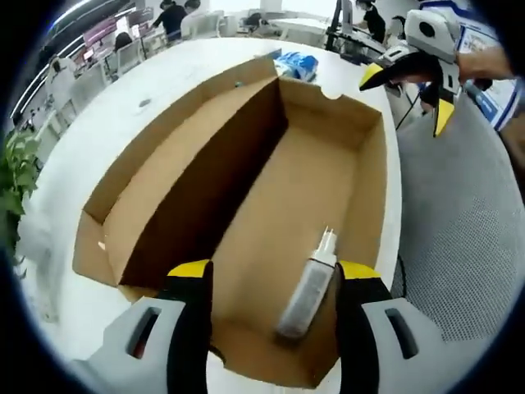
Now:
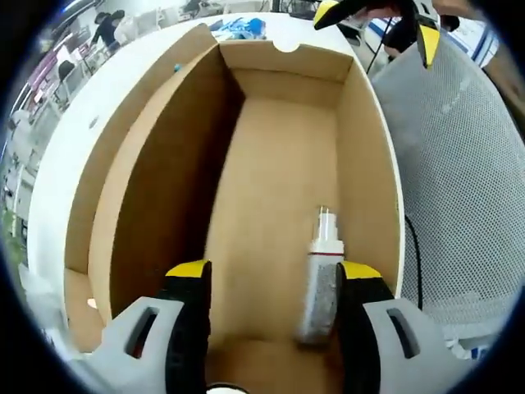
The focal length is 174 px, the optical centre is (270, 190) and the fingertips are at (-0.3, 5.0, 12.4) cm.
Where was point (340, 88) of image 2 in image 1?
[365, 136]
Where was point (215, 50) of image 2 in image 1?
[274, 82]
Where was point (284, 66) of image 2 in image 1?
[325, 108]
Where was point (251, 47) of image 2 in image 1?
[303, 87]
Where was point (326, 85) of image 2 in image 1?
[354, 131]
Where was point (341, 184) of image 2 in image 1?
[348, 213]
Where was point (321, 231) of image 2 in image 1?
[322, 245]
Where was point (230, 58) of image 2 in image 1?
[284, 92]
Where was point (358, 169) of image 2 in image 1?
[362, 203]
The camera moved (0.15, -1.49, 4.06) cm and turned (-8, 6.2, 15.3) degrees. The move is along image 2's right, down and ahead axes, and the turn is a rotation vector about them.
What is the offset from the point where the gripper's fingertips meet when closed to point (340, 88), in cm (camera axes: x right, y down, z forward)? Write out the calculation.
In image 1: (365, 136)
Lens distortion: too large to triangulate
Estimated depth ≈ 17.5 cm
Right of the camera ≈ 8.7 cm
Down from the camera ≈ -12.6 cm
From the fingertips = (right, down, depth) − fingertips = (8.7, -12.6, 17.5) − (-0.3, 5.0, 12.4) = (9.0, -17.6, 5.1) cm
Would closing now pinch that exact spot? no
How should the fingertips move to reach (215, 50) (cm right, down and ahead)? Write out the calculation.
In image 1: (274, 82)
Lens distortion: too large to triangulate
Estimated depth ≈ 13.7 cm
Right of the camera ≈ -6.0 cm
Down from the camera ≈ -15.3 cm
From the fingertips = (right, down, depth) − fingertips = (-6.0, -15.3, 13.7) − (-0.3, 5.0, 12.4) = (-5.7, -20.3, 1.3) cm
Would closing now pinch that exact spot? no
